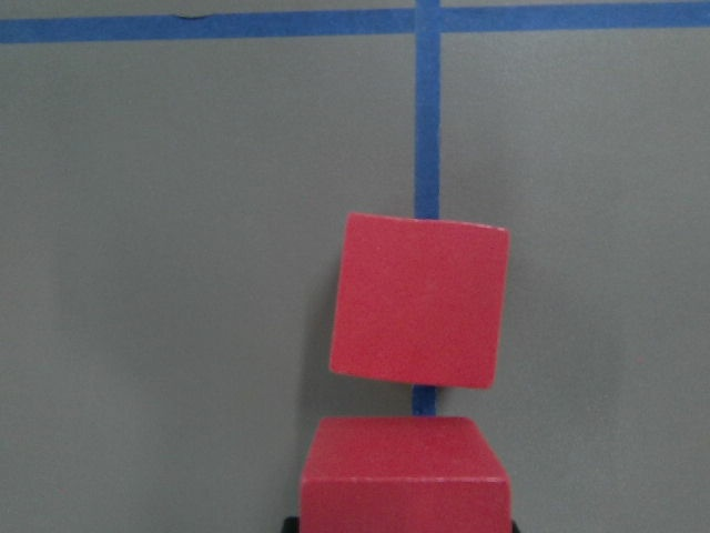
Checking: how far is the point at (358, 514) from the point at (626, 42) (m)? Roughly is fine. 0.20 meters
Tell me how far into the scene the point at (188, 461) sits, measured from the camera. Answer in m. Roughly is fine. 0.22 meters
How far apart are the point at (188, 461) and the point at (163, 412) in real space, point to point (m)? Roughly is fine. 0.02 meters
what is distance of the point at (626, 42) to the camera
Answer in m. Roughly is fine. 0.20 meters
